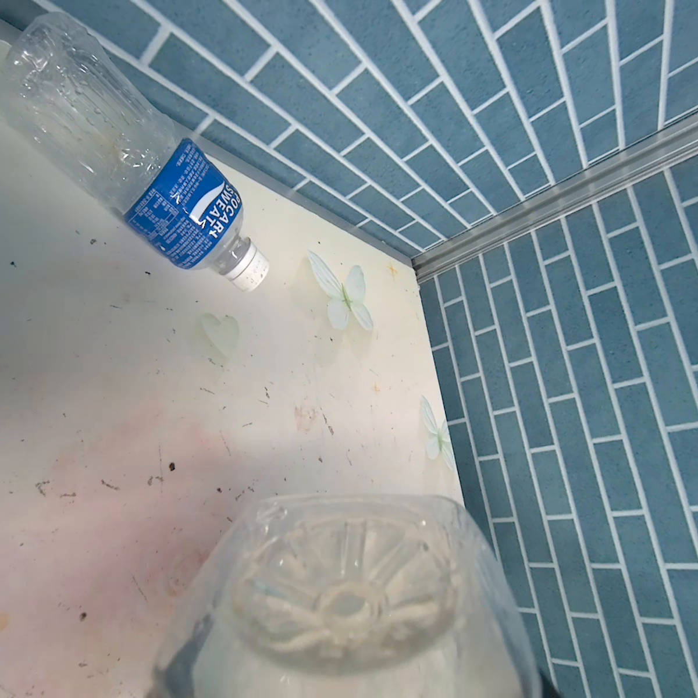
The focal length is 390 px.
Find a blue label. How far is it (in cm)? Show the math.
Location: (186, 209)
Edge pixels: (155, 246), (217, 169)
Size in pixels = sqrt((217 - 155)^2 + (246 - 169)^2) = 99 px
Real size: about 6.0 cm
Depth = focal length * real size / size in pixels = 390 * 6.0 / 99 = 23.6 cm
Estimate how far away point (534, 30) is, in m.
0.325
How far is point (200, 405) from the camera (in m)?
0.275
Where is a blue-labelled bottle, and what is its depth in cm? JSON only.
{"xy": [70, 100], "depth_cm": 20.7}
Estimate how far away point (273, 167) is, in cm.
41.6
